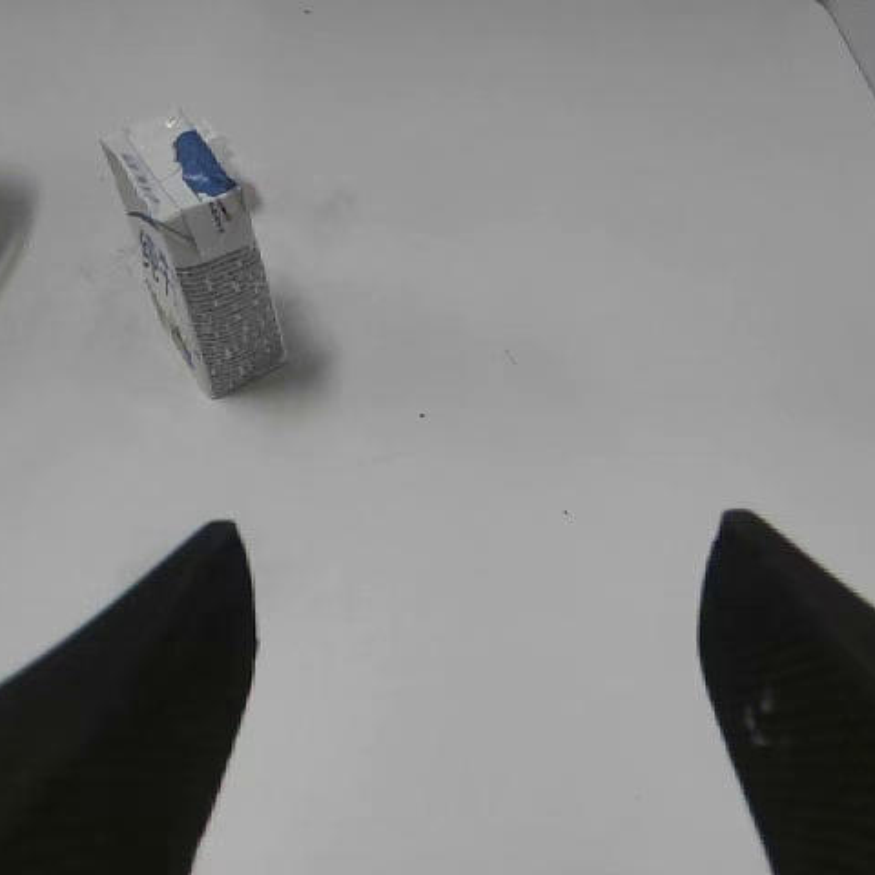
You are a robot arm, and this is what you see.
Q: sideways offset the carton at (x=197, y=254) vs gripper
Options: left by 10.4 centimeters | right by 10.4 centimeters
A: left by 10.4 centimeters
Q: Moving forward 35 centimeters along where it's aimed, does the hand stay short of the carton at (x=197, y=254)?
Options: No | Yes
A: No
